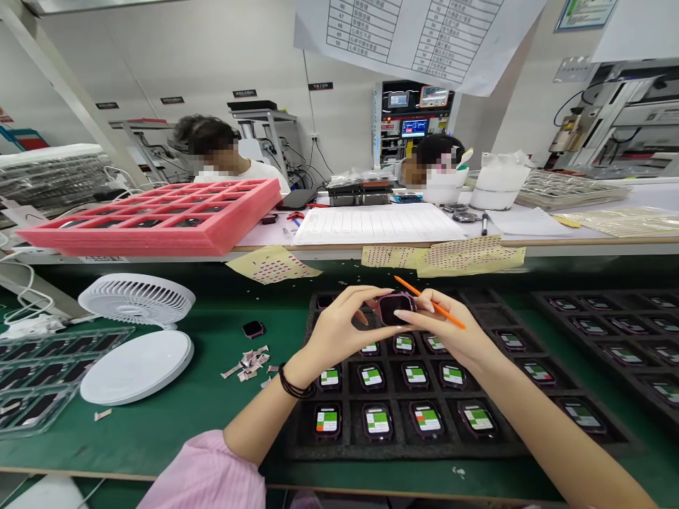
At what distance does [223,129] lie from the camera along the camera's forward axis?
0.934 meters

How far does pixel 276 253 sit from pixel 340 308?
0.749 feet

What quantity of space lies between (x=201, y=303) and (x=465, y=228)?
71.9cm

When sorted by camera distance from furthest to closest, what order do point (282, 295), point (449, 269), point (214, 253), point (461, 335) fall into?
1. point (282, 295)
2. point (449, 269)
3. point (214, 253)
4. point (461, 335)

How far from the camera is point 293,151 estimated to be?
3035 mm

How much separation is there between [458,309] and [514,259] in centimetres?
23.9

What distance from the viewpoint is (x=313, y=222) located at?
478mm

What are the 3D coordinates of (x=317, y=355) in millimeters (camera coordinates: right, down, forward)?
(-24, 147, 245)

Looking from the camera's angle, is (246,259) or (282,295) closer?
(246,259)

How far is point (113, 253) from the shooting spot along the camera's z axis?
37.4cm

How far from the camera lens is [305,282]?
684 mm

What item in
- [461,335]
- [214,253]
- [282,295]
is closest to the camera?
[461,335]

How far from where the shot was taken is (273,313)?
55.4 centimetres

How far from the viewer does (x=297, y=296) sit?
0.619 metres

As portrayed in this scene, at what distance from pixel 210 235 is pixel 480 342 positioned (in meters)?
0.386

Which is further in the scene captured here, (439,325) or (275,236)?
(275,236)

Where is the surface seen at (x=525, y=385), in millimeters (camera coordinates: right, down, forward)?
(188, 176, 223)

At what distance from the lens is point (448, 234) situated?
1.280 ft

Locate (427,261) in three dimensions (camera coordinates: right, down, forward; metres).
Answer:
(0.163, 0.017, 0.416)

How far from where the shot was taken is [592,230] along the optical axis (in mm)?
385

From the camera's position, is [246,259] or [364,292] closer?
[364,292]

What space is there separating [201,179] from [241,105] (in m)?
1.253

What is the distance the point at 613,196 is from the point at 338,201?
0.652 metres
